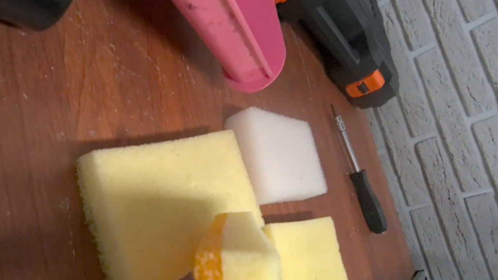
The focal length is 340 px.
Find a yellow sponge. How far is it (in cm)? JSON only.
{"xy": [236, 257], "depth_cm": 8.5}
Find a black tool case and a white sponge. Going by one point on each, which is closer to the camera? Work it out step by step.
Black tool case: pixel (336, 9), depth ≈ 45.4 cm
White sponge: pixel (276, 140), depth ≈ 27.8 cm
Comparison: 27.8 < 45.4
Closer to the camera: white sponge
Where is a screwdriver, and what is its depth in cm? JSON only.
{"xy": [369, 203], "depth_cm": 46.1}
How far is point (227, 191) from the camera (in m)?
0.214
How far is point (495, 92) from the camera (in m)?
0.565
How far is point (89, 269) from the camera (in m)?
0.154
